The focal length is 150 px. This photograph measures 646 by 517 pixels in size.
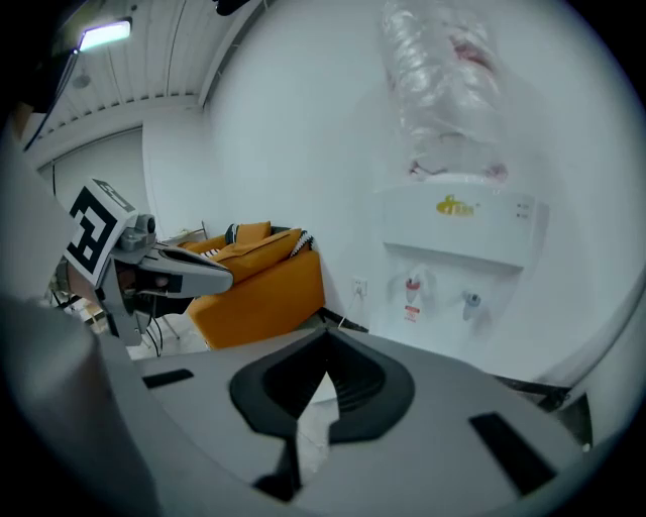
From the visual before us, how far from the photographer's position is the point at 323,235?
0.793 m

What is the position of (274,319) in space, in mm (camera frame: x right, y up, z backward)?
(-266, -319, -698)

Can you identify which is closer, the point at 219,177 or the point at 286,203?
the point at 286,203

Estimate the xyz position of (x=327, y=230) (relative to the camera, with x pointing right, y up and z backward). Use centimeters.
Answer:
(-0.1, 12.3, -76.4)

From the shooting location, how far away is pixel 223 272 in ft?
0.527

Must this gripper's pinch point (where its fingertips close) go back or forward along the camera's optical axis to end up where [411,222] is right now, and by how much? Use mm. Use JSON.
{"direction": "forward", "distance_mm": 124}

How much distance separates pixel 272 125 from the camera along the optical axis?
758mm

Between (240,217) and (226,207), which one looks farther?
(226,207)

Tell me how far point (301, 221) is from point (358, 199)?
399mm

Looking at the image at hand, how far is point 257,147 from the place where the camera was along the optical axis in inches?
36.31

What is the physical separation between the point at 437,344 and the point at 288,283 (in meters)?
0.644

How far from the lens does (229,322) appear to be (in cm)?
52.6

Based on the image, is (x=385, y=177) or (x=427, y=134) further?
(x=385, y=177)

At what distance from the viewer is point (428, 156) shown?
235 mm

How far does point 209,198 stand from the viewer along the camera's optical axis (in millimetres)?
1867

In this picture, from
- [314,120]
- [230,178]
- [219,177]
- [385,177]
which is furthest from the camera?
[219,177]

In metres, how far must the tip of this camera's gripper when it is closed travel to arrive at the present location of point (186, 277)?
0.131

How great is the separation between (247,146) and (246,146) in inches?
0.87

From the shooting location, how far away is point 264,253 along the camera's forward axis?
623 millimetres

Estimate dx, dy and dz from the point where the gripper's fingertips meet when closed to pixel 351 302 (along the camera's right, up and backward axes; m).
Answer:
(0.141, -0.212, -0.719)

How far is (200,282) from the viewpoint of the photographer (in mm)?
128

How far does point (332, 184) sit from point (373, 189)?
20.2 centimetres

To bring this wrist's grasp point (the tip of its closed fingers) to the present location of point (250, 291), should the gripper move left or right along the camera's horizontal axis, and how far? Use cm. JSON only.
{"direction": "left", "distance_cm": 31.2}

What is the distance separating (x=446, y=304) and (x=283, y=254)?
0.660 metres

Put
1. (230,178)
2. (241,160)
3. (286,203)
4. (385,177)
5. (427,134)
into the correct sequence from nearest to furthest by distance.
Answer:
(427,134) → (385,177) → (286,203) → (241,160) → (230,178)

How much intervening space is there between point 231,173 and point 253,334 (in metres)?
1.599

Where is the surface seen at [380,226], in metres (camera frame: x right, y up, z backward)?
(0.097, 0.053, -0.273)
